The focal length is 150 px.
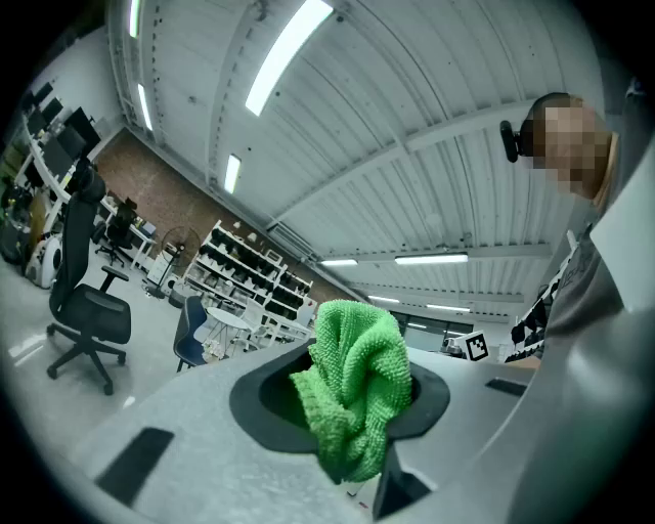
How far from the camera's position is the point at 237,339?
239.7 cm

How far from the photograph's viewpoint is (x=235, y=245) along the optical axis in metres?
3.35

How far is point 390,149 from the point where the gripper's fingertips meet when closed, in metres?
1.76

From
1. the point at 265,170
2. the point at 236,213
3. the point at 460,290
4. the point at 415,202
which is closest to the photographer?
the point at 415,202

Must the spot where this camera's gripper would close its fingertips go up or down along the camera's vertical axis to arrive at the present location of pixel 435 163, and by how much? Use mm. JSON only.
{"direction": "up", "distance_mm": 1126}

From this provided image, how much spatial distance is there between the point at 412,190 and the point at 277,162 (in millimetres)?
2079

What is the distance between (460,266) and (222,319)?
12.679 ft

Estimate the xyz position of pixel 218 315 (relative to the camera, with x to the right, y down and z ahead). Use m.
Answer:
(-1.225, 0.569, 1.369)

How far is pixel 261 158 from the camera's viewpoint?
2171 millimetres

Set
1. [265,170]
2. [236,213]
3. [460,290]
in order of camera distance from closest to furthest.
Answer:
[265,170] → [460,290] → [236,213]

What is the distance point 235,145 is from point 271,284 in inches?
124.60

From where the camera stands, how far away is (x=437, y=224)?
174.3 centimetres

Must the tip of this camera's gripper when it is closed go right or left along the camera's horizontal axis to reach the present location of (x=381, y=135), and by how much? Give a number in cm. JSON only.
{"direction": "right", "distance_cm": 48.4}

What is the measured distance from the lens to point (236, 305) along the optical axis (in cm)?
330.6

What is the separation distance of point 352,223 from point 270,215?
2076 millimetres

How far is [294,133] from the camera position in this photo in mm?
1623

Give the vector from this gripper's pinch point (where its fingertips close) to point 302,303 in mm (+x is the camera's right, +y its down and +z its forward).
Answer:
(-953, 1174, 4337)

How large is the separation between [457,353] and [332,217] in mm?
2976

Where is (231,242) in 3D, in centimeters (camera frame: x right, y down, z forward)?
(-243.6, -47.7, 327.9)

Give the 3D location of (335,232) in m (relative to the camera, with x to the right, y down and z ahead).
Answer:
(0.018, -0.667, 3.485)

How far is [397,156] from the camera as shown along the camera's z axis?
1.30 m

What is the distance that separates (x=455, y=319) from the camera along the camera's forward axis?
4.36m

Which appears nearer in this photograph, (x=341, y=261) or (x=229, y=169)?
(x=229, y=169)

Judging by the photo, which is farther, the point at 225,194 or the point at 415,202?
the point at 225,194

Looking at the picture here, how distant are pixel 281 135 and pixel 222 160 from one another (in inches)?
71.15

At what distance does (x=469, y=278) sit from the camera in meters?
2.75

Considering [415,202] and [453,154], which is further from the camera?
[415,202]
